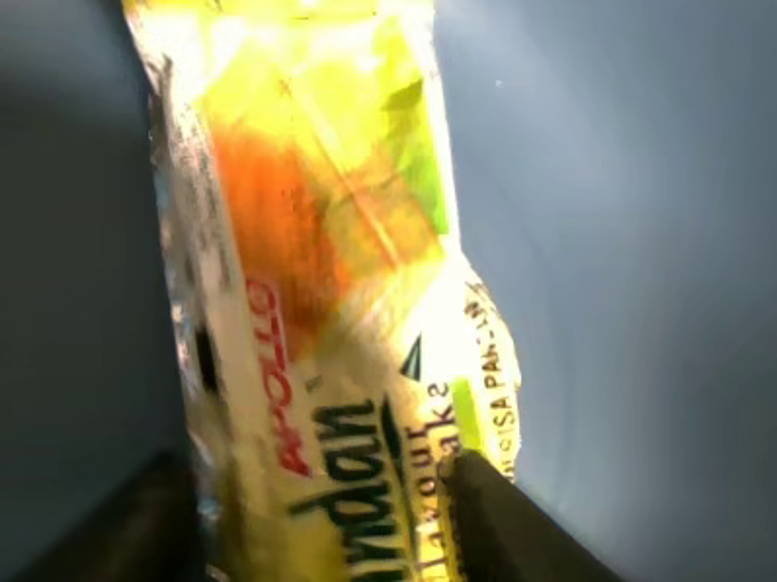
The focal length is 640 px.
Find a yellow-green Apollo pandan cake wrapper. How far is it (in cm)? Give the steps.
Position in the image: (350, 356)
Opposite edges: (170, 292), (459, 244)
Size in pixels = √((459 − 170)² + (292 − 244)²) = 293 px
Actual size ≈ 4.3 cm
Depth = focal length × actual size / size in pixels = 640 × 4.3 / 293 = 9.4 cm
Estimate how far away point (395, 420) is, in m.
0.09
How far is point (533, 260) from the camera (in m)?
0.12
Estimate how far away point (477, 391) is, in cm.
9.2
